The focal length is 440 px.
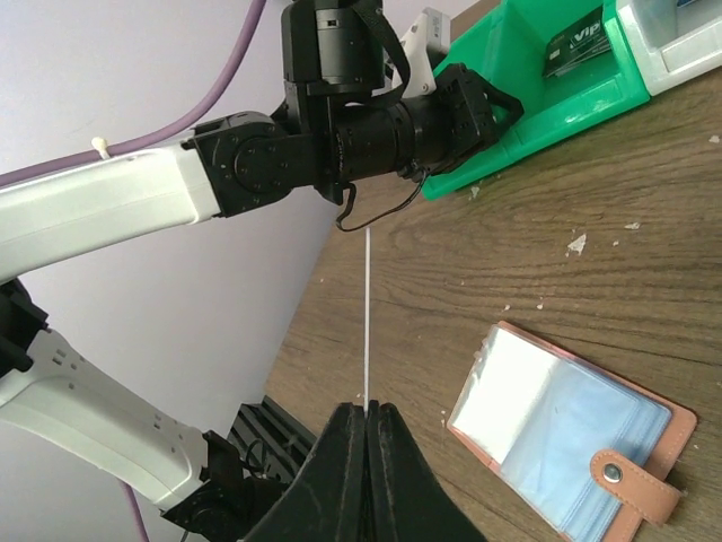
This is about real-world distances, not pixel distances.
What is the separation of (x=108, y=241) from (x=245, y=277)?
0.49 m

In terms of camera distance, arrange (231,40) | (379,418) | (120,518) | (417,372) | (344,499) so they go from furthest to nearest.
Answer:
(231,40) → (120,518) → (417,372) → (379,418) → (344,499)

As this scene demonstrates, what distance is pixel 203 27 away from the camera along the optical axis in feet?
2.44

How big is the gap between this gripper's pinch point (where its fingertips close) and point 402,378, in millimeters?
377

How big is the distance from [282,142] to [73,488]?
66.8 cm

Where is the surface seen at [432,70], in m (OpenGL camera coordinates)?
(0.064, 0.174, -0.381)

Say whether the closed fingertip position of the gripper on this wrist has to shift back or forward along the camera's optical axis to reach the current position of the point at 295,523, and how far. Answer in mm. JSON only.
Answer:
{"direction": "back", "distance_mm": 43}

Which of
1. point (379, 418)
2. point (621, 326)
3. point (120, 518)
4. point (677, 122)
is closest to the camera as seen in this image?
point (379, 418)

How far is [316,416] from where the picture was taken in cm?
56.8

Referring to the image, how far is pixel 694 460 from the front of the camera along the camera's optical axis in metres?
0.24

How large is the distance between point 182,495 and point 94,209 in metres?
0.28

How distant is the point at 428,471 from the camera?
2.54 inches

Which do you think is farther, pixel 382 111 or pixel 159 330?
pixel 159 330

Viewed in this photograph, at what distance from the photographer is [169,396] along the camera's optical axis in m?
0.73

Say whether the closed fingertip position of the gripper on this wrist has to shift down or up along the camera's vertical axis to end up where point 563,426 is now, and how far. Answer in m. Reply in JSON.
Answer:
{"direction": "down", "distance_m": 0.068}

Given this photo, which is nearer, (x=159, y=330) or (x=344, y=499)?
(x=344, y=499)

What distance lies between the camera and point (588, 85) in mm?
413

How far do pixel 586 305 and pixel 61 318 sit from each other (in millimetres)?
693

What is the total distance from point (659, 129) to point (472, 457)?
0.974 ft

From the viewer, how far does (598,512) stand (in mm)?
254

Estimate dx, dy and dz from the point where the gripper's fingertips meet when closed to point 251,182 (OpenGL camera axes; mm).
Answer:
(-74, 94, -201)

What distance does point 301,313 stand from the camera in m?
0.74

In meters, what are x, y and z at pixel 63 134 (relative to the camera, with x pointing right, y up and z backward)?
(-0.438, 0.202, -0.646)

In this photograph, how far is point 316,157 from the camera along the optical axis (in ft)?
1.00

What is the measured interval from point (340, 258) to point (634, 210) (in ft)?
1.48

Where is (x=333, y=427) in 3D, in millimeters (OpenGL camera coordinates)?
(-5, -28, -80)

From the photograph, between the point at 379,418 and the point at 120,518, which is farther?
the point at 120,518
